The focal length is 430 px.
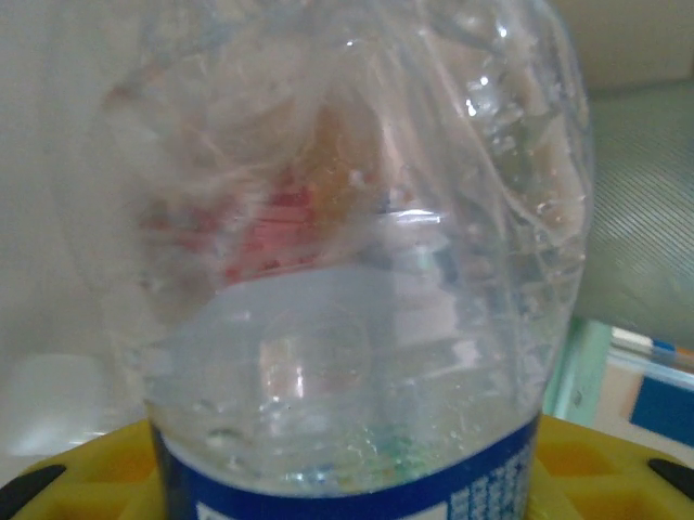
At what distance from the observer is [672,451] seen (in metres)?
0.682

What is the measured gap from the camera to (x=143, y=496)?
0.059 m

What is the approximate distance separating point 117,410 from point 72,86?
0.128m

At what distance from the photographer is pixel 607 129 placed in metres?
0.335

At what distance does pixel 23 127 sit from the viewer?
13.7 centimetres

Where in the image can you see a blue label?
(347, 504)

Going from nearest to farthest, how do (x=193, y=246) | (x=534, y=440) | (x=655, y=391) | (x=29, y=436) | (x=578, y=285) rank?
(x=534, y=440) → (x=193, y=246) → (x=29, y=436) → (x=578, y=285) → (x=655, y=391)

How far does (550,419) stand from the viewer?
0.076 meters

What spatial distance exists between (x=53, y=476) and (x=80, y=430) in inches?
5.16

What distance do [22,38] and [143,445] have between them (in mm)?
136

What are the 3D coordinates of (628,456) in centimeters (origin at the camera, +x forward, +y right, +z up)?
(6.3, 4.2, -2.9)

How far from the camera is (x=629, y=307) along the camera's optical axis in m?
0.348

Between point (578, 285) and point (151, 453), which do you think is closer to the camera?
point (151, 453)

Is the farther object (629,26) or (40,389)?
(629,26)

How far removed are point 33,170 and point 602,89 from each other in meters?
0.426

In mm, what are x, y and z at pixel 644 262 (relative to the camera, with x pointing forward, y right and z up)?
(314, 221, -2)

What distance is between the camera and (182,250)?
131 millimetres

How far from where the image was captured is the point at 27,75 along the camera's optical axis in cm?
13.5
